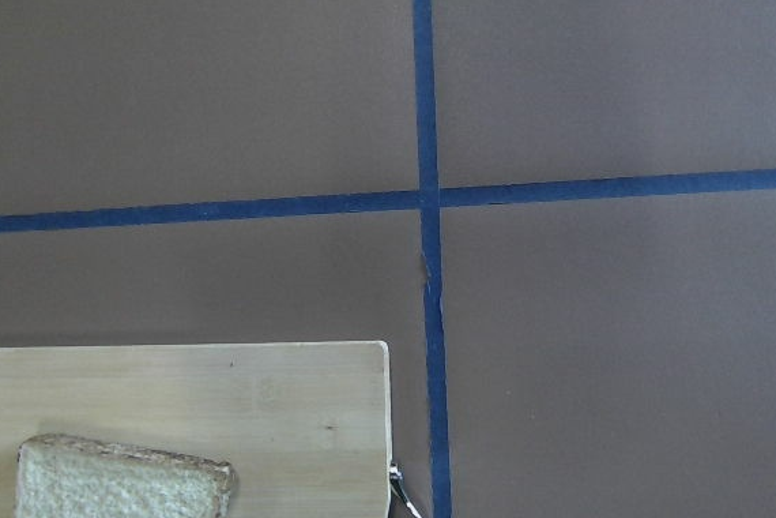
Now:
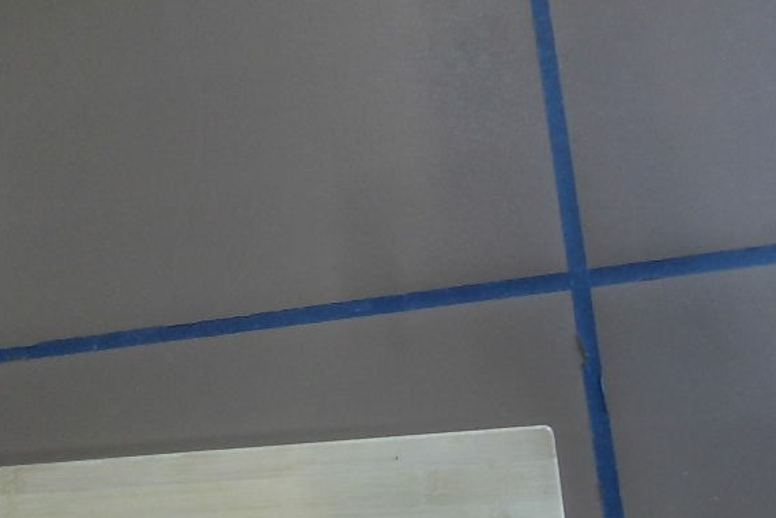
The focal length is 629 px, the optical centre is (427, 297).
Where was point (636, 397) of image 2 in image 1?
[471, 318]
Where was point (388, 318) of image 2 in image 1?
[235, 223]
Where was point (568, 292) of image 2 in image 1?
[417, 210]
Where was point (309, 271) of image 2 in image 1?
[156, 169]
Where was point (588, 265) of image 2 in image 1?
[440, 184]
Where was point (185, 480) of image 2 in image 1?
[16, 374]
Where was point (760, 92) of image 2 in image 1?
[627, 18]
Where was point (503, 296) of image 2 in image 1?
[352, 209]
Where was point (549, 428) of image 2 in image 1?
[383, 343]
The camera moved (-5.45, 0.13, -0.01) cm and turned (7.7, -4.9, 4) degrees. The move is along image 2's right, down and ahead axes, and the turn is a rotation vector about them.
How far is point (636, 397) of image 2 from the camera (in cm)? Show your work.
In image 1: (471, 318)
Lens distortion: small
Corrected for the turn = (471, 318) rotated by (-7.7, 4.9, -4) degrees = (531, 399)
Disparity in x = 531 - 636 = -105 px
Pixels from centre = 531 - 427 = 104 px
Depth = (focal length * move right - pixels from centre * move ahead) / disparity = (629 * (-5.45) - 104 * (-0.01)) / (-105) = (-3428.05 - (-1.04)) / (-105) = -3427.01 / (-105) = 32.6 cm
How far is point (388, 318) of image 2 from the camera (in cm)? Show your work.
In image 1: (235, 223)
Lens distortion: small
Corrected for the turn = (235, 223) rotated by (-7.7, 4.9, -4) degrees = (292, 320)
Disparity in x = 292 - 388 = -96 px
Pixels from centre = 292 - 427 = -135 px
Depth = (focal length * move right - pixels from centre * move ahead) / disparity = (629 * (-5.45) - (-135) * (-0.01)) / (-96) = (-3428.05 - 1.35) / (-96) = -3429.4 / (-96) = 35.7 cm
